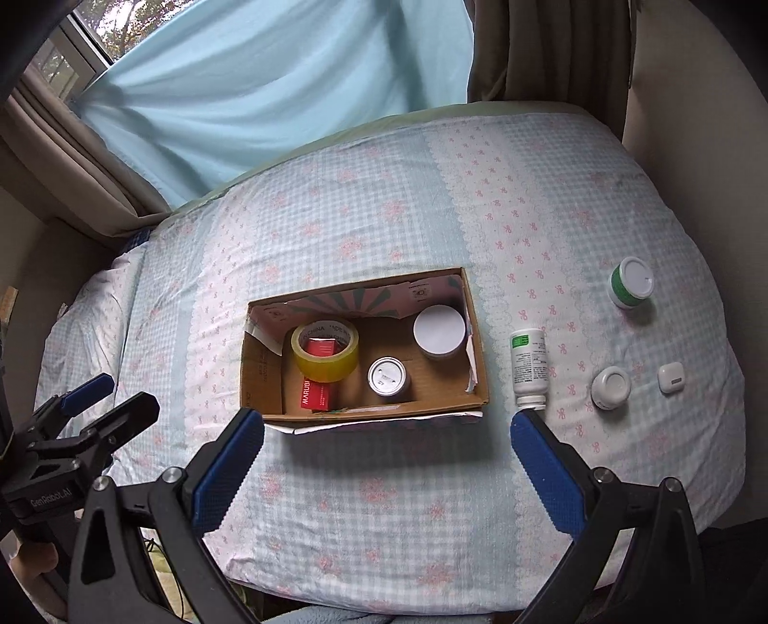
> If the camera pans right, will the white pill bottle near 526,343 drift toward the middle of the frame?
yes
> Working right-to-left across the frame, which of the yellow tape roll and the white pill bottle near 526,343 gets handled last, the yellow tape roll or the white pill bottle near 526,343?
the yellow tape roll
